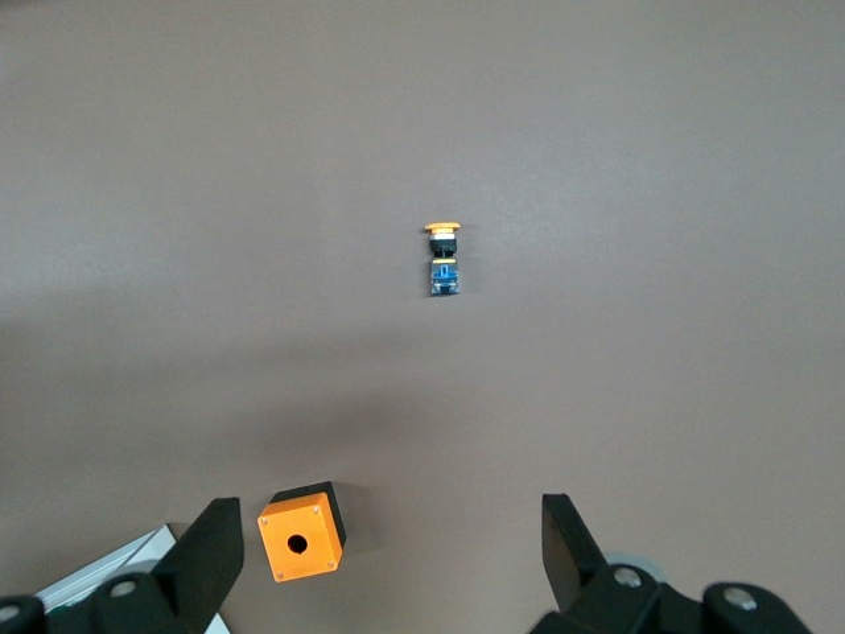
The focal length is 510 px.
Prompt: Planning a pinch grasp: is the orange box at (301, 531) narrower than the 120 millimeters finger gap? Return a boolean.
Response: True

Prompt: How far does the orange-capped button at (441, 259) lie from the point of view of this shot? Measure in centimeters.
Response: 54.9 centimeters

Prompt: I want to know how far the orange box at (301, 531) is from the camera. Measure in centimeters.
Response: 55.5 centimeters

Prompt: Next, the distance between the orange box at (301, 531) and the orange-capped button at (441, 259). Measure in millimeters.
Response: 332 millimeters

